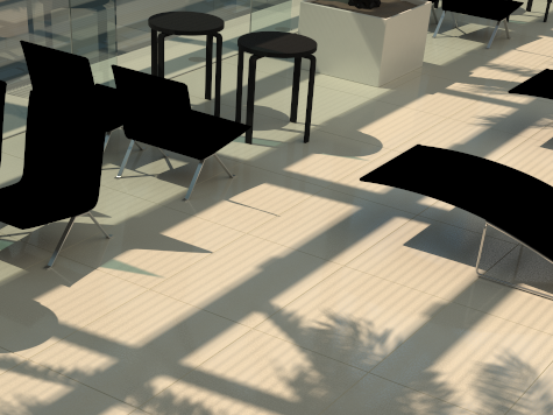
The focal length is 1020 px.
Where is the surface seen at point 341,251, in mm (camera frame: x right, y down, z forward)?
(465, 311, 7459)

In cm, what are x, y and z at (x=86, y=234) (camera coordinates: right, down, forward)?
(-136, 19, 745)

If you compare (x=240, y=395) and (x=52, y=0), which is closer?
(x=240, y=395)

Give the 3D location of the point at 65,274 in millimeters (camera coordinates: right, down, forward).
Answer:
(-1405, 430, 6865)

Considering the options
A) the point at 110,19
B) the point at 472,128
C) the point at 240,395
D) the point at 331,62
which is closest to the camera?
the point at 240,395

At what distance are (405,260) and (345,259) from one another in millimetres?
431

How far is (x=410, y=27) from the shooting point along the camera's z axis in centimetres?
1132

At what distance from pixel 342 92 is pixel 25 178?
4.22 meters

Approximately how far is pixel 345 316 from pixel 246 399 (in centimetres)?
119

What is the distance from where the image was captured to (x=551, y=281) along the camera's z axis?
7.22 m

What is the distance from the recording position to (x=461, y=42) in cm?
1285

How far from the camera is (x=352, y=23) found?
11041mm

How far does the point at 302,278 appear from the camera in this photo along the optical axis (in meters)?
7.03

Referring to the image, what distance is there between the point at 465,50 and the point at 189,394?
25.8ft

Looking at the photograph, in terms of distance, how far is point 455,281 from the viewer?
7.13 metres

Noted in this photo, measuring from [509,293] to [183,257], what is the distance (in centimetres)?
224

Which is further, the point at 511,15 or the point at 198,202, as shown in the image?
the point at 511,15

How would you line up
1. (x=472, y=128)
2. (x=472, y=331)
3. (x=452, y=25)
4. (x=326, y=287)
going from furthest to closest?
(x=452, y=25)
(x=472, y=128)
(x=326, y=287)
(x=472, y=331)

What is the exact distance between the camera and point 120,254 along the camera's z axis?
23.6 ft

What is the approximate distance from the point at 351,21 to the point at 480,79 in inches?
61.6

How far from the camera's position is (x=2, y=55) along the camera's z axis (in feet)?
29.2

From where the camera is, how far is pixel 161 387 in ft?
18.6

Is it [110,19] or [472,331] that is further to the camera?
[110,19]
